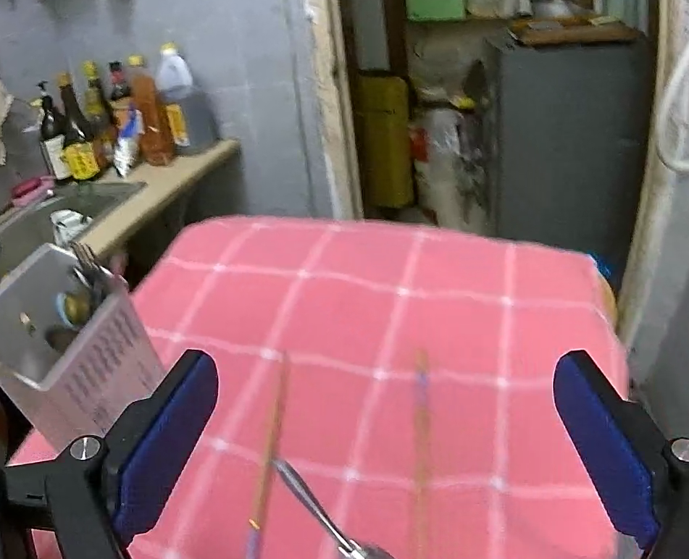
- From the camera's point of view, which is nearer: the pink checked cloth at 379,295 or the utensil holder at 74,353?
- The utensil holder is nearer.
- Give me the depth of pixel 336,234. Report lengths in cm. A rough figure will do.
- The camera is 53 cm from pixel 336,234.
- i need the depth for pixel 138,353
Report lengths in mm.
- The depth is 312 mm.
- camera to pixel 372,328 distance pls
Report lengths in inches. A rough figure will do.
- Depth: 17 in.
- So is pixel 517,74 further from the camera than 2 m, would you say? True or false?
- False
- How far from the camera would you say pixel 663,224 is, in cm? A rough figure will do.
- Estimated at 78 cm.
